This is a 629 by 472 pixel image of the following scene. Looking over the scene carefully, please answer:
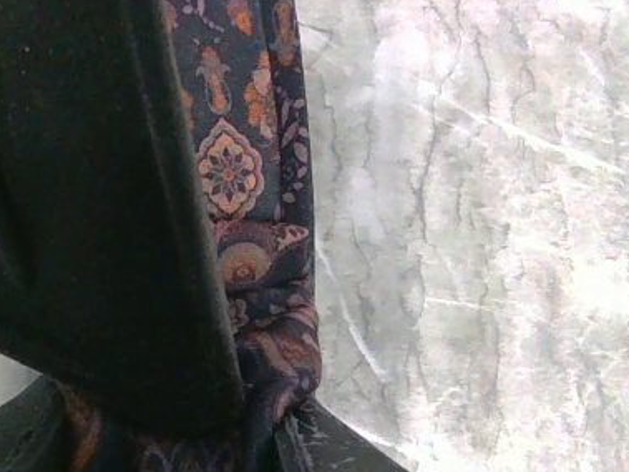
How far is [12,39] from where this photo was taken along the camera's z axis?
0.213 ft

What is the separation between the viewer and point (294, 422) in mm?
101

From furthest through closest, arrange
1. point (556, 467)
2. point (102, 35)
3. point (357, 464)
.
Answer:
point (556, 467) → point (357, 464) → point (102, 35)

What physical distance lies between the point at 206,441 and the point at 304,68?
0.304 ft

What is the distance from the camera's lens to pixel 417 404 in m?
0.157

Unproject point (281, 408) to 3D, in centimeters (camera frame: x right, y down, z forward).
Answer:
(-0.5, 2.6, 10.6)

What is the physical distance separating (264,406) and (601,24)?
125 mm

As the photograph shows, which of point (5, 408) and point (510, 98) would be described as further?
point (510, 98)

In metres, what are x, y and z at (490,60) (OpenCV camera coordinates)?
(0.039, -0.040, 0.172)

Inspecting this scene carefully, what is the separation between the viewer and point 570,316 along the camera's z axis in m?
0.165

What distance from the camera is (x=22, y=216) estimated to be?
0.248 feet

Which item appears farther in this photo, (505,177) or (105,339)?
(505,177)

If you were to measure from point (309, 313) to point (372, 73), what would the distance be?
0.067 m

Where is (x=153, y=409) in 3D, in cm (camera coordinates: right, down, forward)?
(-2.2, 2.4, 9.4)

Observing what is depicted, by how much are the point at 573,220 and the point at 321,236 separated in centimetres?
5.7

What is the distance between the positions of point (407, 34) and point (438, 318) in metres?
0.065

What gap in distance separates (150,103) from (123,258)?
19 millimetres

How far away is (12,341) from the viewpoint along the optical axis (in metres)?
0.085

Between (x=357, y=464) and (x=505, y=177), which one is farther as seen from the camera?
(x=505, y=177)

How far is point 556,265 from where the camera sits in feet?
0.547

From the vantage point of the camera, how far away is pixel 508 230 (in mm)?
166

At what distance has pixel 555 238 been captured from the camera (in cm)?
16.8

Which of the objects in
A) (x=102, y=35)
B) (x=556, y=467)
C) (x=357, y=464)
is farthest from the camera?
(x=556, y=467)
